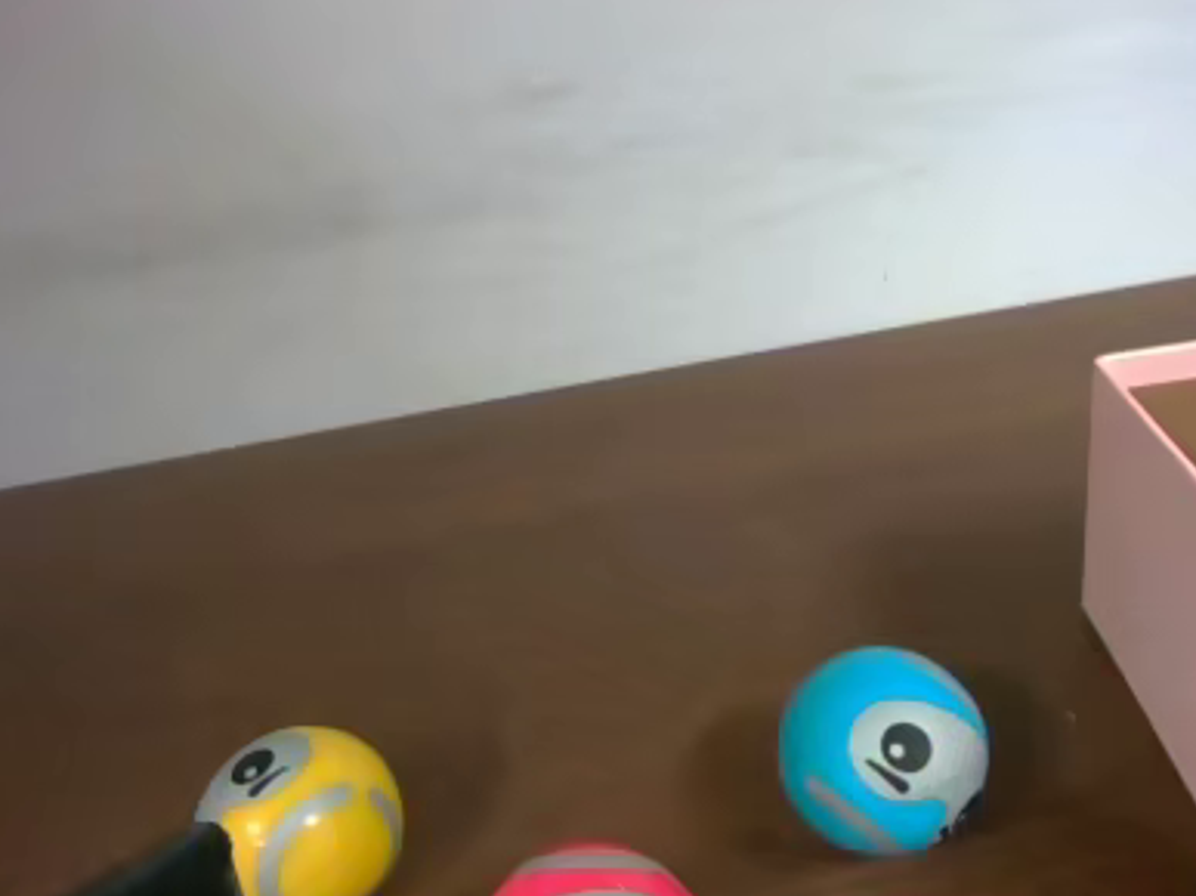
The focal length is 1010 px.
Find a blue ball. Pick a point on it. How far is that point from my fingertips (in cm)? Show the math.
Where the fingertips would meet: at (723, 873), depth: about 9.5 cm
Blue ball: at (885, 736), depth: about 26.3 cm
Ahead = object depth - fingertip depth = 26.3 - 9.5 = 16.8 cm
Right of the fingertips: about 4.1 cm
Down from the fingertips: about 2.4 cm
Straight-line distance = sqrt(ahead^2 + right^2 + down^2) = sqrt(16.8^2 + 4.1^2 + 2.4^2) = 17.5 cm
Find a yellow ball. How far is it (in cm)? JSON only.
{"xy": [301, 798], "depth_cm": 27.6}
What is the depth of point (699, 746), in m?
0.346
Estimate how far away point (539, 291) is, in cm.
58.5
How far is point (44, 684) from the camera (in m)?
0.436
